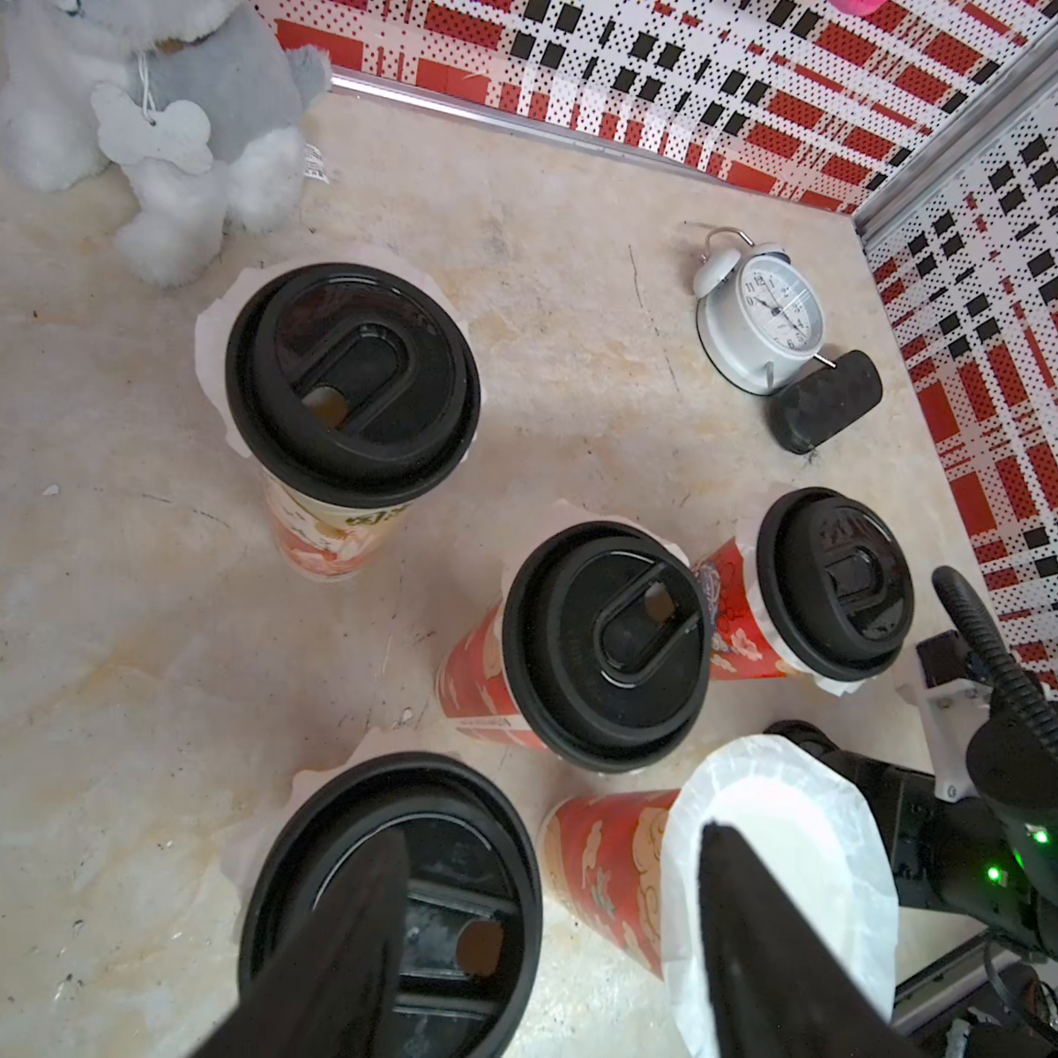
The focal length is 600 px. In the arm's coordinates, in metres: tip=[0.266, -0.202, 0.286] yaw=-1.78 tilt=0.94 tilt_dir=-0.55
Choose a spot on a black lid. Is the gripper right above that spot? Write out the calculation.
Black lid: pixel (350, 368)
Spot straight below the gripper: (420, 827)
Offset right in the image ≈ -0.036 m
Offset up in the image ≈ 0.135 m
Image right, in the arm's axes = (cos(yaw), sin(yaw)) = (cos(-1.78), sin(-1.78)) = (-0.208, -0.978)
Image up, in the arm's axes = (-sin(yaw), cos(yaw)) = (0.978, -0.208)
Move = offset right × image right + offset up × image up = -0.036 × (-0.208, -0.978) + 0.135 × (0.978, -0.208) = (0.140, 0.007) m
New position = tip + move = (0.266, -0.202) + (0.140, 0.007) = (0.406, -0.195) m
Length of the move = √(0.140² + 0.007²) = 0.140 m
Lined up (within 0.02 m)? 0.140 ≥ 0.02, so no
